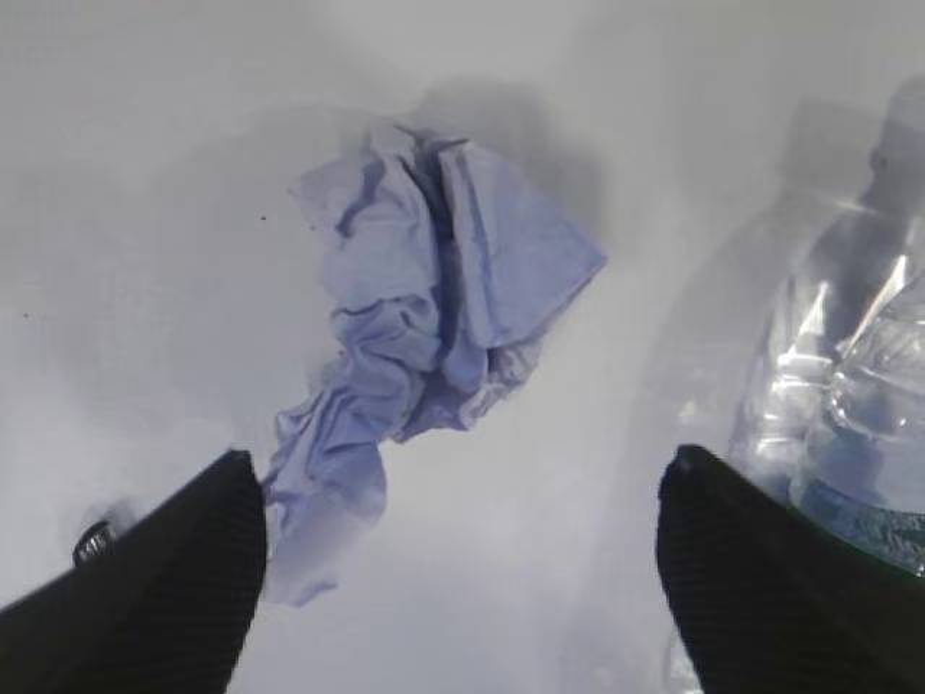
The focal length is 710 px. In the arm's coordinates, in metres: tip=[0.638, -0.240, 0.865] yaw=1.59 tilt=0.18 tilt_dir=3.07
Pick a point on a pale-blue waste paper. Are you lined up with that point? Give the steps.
Pale-blue waste paper: pixel (451, 268)
Where the gripper would land: (453, 405)
Gap right in the image: about 0.000 m
Gap up in the image: about 0.029 m
Image right, in the arm's axes = (cos(yaw), sin(yaw)) = (cos(1.59), sin(1.59)) = (-0.019, 1.000)
Image up, in the arm's axes = (-sin(yaw), cos(yaw)) = (-1.000, -0.019)
Move = gap right * image right + gap up * image up = 0.000 * (-0.019, 1.000) + 0.029 * (-1.000, -0.019) = (-0.029, -0.001) m
New position = tip + move = (0.638, -0.240) + (-0.029, -0.001) = (0.609, -0.241) m
Length of the move = sqrt((-0.029)^2 + (-0.001)^2) = 0.029 m
Lined up (within 0.02 m)? 0.029 >= 0.02, so no
